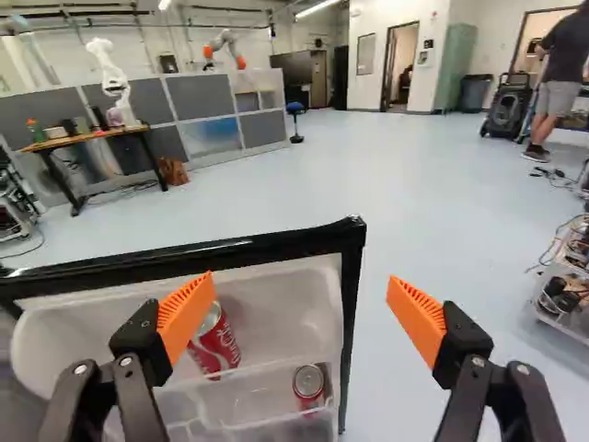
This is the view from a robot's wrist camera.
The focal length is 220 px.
the smooth floor @ 441,222 further than 10ft from cam
Return a boolean.
False
The spot at 125,59 is it farther from camera than the spot at 109,177? Return a boolean.
True
Work out how far the spot at 80,31 is from the camera's viewpoint. Answer in a sentence.
The estimated depth of the spot at 80,31 from the camera is 16.7ft.
what is distance between the smooth floor @ 441,222 and the spot at 450,124
Answer in a sentence.
A string stretched from the smooth floor @ 441,222 to the spot at 450,124 would measure 14.7ft.
Let me know whether the spot at 375,29 is farther from the camera than 8.5ft. Return a boolean.
True
Depth to the spot at 329,152, please. Answer in a sentence.
The depth of the spot at 329,152 is 11.7ft.
Find the distance between the spot at 450,124 and the camera. Answer in a sentence.
The spot at 450,124 has a depth from the camera of 16.0ft.
i need the depth for the spot at 224,138
Answer in a sentence.
The distance from the camera to the spot at 224,138 is 11.2ft.
